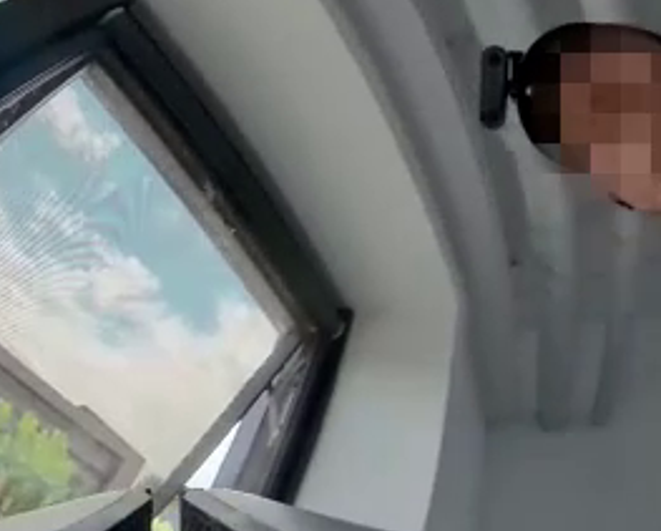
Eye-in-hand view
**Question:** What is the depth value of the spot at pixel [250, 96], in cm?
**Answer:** 66.8 cm

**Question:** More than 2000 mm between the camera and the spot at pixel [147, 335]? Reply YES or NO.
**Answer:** NO

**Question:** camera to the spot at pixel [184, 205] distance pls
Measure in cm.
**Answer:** 68.6 cm

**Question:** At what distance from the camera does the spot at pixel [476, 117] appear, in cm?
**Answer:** 86.1 cm

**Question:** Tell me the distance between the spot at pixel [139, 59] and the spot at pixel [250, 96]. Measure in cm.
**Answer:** 20.7 cm

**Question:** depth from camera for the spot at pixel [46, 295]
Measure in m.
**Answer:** 0.499 m

